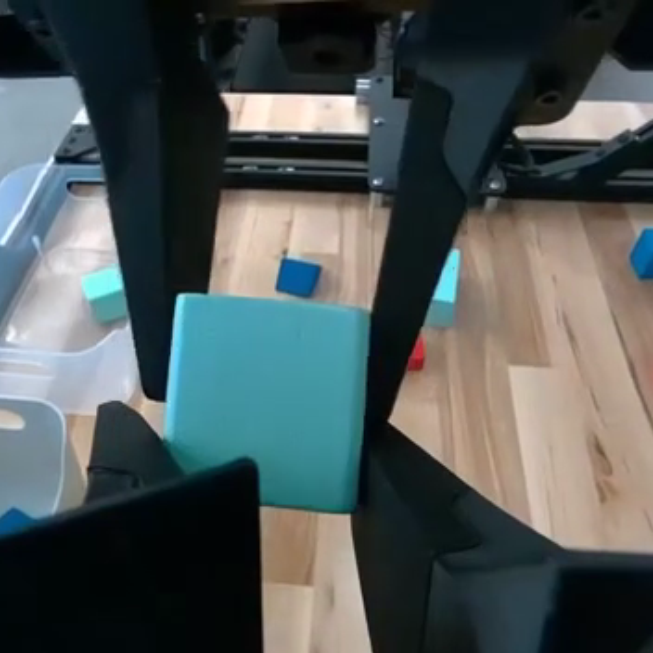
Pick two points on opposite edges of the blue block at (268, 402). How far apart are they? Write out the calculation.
Physical size ≈ 3.0 cm
Endpoints: (167, 393), (363, 411)
Size in the image = √((363 − 167)² + (411 − 393)²) = 197 px
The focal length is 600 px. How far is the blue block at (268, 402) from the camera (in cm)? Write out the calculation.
Depth = focal length × physical size / size in the image = 600 × 3.0 / 197 = 9.1 cm
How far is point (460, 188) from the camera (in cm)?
10.3
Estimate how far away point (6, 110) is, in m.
2.376
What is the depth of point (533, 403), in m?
0.423
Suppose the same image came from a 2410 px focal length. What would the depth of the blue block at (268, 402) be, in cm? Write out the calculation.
Depth = focal length × physical size / size in the image = 2410 × 3.0 / 197 = 36.7 cm
